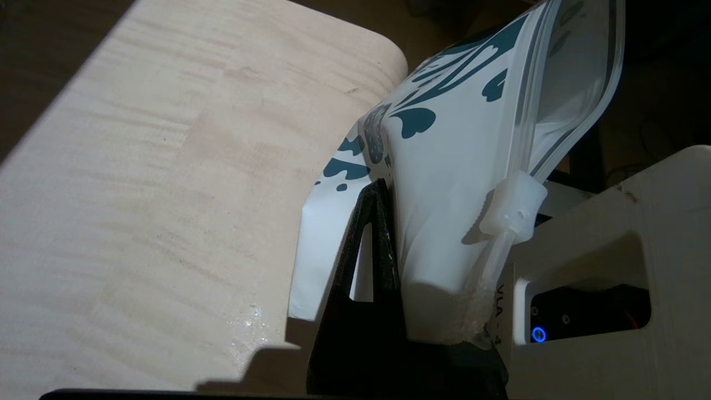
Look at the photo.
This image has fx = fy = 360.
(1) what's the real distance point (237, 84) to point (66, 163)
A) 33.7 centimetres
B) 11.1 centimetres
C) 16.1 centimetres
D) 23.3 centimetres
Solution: B) 11.1 centimetres
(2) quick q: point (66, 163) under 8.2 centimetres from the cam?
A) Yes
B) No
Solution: B) No
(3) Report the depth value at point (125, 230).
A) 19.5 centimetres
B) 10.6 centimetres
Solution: A) 19.5 centimetres
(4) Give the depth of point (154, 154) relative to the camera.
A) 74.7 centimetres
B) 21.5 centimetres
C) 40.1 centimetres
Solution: B) 21.5 centimetres
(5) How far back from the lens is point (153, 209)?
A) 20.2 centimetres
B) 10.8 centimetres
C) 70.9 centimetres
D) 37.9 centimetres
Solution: A) 20.2 centimetres
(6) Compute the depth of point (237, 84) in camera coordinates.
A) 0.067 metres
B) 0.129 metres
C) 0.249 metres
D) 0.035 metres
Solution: C) 0.249 metres
